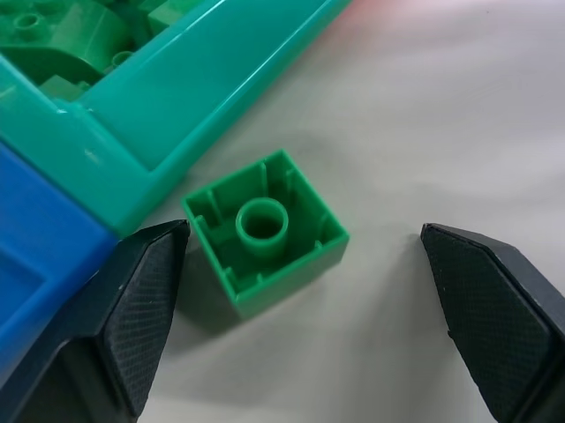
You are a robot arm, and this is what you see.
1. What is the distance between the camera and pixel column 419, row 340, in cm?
9.1 cm from the camera.
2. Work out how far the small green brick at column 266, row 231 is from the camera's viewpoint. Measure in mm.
I'd say 92 mm.
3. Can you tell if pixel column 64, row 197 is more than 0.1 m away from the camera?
No.
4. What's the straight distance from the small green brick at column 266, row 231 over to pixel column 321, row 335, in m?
Around 0.031 m.
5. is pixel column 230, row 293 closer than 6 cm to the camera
No.
